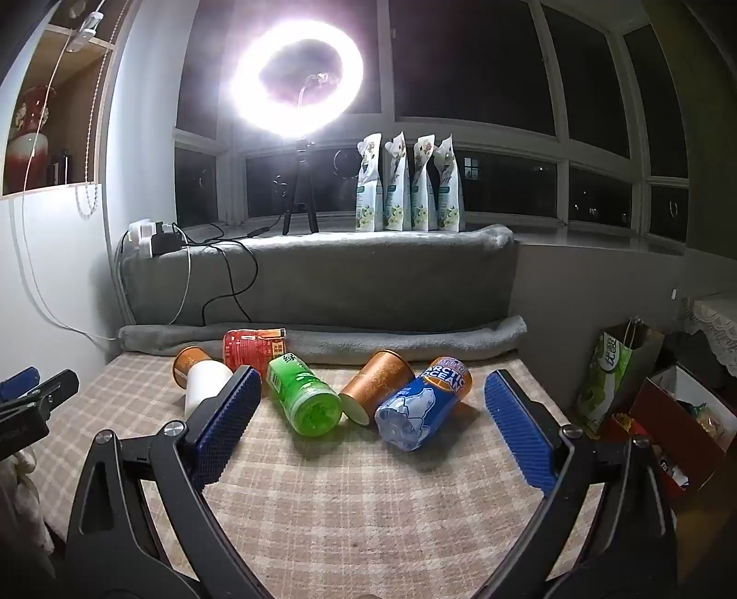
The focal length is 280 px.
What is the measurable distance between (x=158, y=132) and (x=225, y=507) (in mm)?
903

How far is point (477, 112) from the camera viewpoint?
103.8cm

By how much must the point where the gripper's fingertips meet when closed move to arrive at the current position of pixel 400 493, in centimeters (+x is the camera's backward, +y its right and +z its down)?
(-9.0, 2.7, 15.5)

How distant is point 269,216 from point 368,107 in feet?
2.163

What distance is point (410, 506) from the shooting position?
0.666 ft

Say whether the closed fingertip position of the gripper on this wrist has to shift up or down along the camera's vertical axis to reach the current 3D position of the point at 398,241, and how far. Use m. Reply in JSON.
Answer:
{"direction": "up", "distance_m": 0.116}

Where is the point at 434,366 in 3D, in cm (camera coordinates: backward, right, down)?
(-33.5, 7.8, 9.1)

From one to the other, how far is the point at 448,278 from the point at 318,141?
0.924m

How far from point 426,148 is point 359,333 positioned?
42.1 centimetres

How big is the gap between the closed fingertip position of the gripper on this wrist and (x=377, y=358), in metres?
0.225

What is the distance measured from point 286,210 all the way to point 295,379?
1.113ft

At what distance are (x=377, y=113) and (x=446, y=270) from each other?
0.930 meters

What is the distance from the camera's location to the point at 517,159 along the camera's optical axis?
43.50 inches

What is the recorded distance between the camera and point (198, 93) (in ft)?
2.590

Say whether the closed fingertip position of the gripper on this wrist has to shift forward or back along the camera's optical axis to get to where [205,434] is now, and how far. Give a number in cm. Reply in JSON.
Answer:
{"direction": "back", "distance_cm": 6.4}

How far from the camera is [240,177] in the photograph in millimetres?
1107

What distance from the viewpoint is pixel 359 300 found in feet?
1.561

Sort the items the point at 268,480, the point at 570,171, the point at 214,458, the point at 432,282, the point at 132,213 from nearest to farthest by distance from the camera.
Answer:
the point at 214,458
the point at 268,480
the point at 432,282
the point at 132,213
the point at 570,171

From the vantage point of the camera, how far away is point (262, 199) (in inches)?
46.65

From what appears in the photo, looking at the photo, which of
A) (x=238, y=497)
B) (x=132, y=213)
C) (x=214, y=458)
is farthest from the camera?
(x=132, y=213)

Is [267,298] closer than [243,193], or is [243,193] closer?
[267,298]

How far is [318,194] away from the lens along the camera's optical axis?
46.52 inches

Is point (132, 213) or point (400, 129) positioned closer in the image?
point (132, 213)

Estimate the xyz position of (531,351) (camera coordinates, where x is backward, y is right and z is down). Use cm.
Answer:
(-51.4, 33.4, 12.5)

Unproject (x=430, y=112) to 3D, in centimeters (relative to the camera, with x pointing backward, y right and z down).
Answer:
(-104.7, 26.4, -78.5)

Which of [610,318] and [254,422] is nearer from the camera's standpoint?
[254,422]

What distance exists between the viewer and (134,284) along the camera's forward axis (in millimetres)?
467
